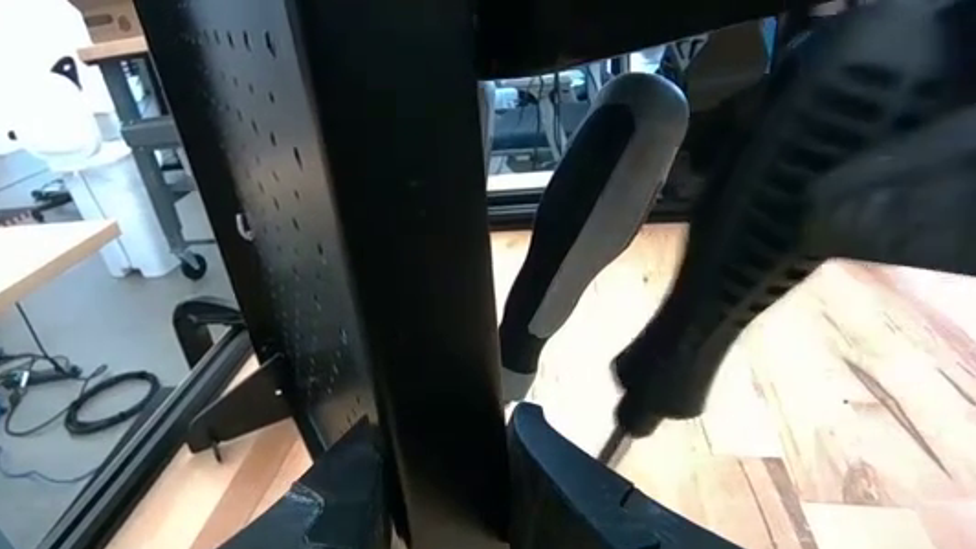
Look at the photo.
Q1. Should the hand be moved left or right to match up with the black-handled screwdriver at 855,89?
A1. right

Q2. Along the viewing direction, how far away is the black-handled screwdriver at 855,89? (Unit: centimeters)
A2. 9.3 cm

